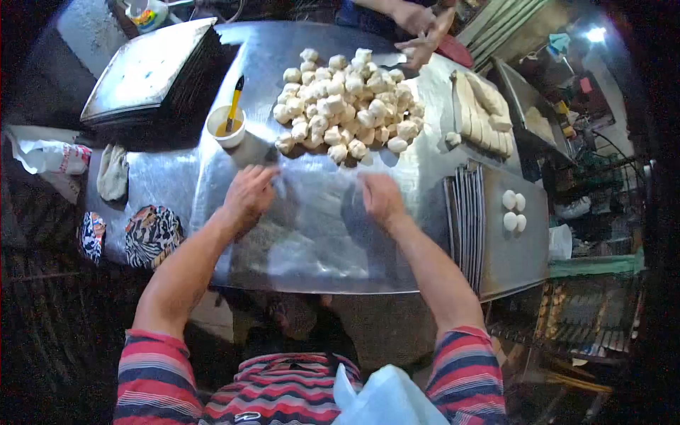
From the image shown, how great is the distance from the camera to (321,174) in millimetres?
518

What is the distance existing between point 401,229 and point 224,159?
17.47 inches

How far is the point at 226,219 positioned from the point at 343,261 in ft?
0.887

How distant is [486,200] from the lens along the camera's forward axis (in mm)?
435

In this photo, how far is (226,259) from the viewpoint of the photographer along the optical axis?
444 mm

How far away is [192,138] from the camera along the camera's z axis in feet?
1.583

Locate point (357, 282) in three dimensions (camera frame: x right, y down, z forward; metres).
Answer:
(0.068, 0.148, 0.478)

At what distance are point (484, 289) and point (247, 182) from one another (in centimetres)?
57.9

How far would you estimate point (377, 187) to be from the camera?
468 millimetres

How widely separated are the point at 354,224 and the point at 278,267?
0.203 meters

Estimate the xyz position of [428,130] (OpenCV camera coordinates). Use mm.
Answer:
(307, -264, 575)

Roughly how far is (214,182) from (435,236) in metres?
0.582

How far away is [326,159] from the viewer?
52.2cm

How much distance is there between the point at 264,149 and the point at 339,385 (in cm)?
51.2

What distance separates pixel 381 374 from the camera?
0.189 meters

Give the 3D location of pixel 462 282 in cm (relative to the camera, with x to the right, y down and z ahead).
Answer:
(22.5, 10.8, 29.9)

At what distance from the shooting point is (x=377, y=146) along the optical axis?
1.805 feet

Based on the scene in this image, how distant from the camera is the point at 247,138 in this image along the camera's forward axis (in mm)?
504
